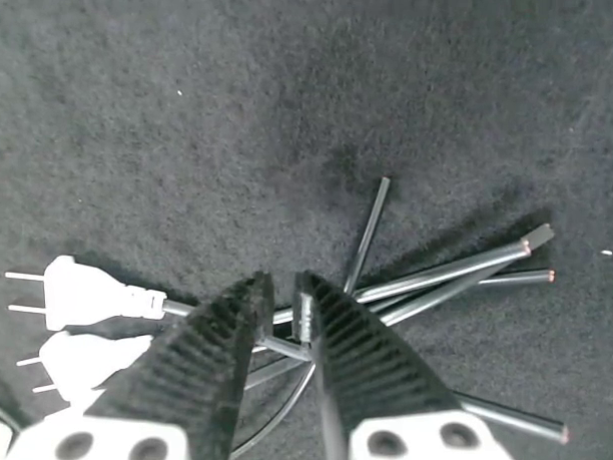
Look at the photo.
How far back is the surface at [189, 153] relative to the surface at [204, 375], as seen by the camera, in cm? 4.4
